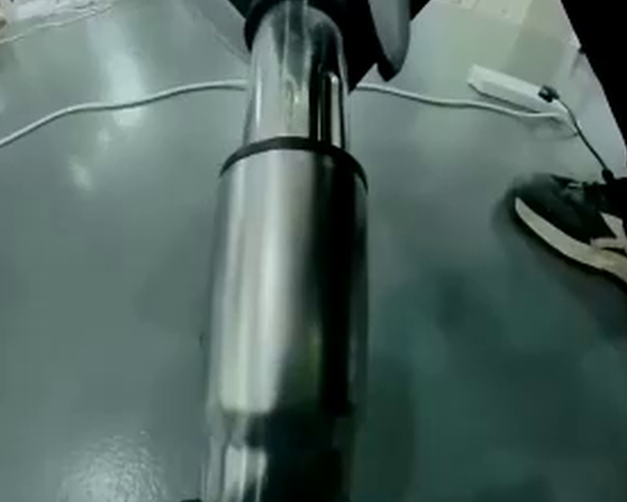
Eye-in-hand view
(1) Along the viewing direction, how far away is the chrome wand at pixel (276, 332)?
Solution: 3.3 in
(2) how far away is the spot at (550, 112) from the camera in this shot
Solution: 27.6 in
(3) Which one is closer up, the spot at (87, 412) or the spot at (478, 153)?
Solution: the spot at (87, 412)
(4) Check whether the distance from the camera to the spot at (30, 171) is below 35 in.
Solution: yep
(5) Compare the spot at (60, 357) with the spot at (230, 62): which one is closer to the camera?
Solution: the spot at (60, 357)
